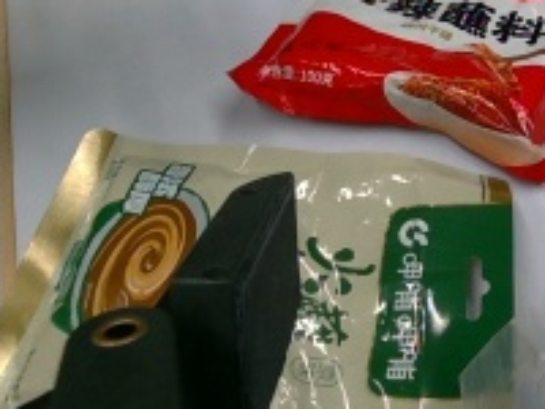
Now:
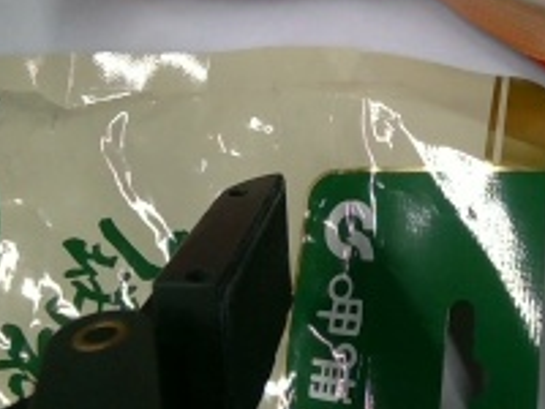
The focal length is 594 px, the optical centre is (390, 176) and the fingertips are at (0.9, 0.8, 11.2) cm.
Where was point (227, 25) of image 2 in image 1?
[330, 141]
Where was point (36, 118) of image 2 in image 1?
[226, 176]
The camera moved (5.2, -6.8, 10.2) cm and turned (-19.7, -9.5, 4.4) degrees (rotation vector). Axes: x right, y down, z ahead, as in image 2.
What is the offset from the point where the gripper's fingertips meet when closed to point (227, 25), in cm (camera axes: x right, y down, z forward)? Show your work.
In image 1: (330, 141)
Lens distortion: small
Without the rotation = (330, 141) rotated by (19.7, 9.5, -4.4) degrees = (418, -75)
Parallax in x = 418 - 227 = 191 px
Pixels from centre = 418 - 390 = 28 px
Depth = (focal length * move right - pixels from centre * move ahead) / parallax = (594 * 5.2 - 28 * 10.2) / 191 = (3088.8 - 285.6) / 191 = 2803.2 / 191 = 14.7 cm
Right of the camera = (x - centre x) * depth / focal length = (227 - 390) * 14.7 / 594 = -4.0 cm
Down from the camera = (y - centre y) * depth / focal length = (25 - 176) * 14.7 / 594 = -3.7 cm
Offset = (right, down, depth) - fingertips = (-4.0, -3.7, 14.7) - (0.9, 0.8, 11.2) = (-4.9, -4.5, 3.5) cm
Between the fingers? no
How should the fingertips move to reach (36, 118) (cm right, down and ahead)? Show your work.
In image 1: (226, 176)
Lens distortion: small
Without the rotation = (226, 176) rotated by (19.7, 9.5, -4.4) degrees = (315, -24)
Parallax in x = 315 - 36 = 279 px
Pixels from centre = 315 - 390 = -75 px
Depth = (focal length * move right - pixels from centre * move ahead) / parallax = (594 * 5.2 - (-75) * 10.2) / 279 = (3088.8 - (-765)) / 279 = 3853.8 / 279 = 13.8 cm
Right of the camera = (x - centre x) * depth / focal length = (36 - 390) * 13.8 / 594 = -8.2 cm
Down from the camera = (y - centre y) * depth / focal length = (118 - 176) * 13.8 / 594 = -1.3 cm
Offset = (right, down, depth) - fingertips = (-8.2, -1.3, 13.8) - (0.9, 0.8, 11.2) = (-9.1, -2.1, 2.6) cm
Between the fingers? no
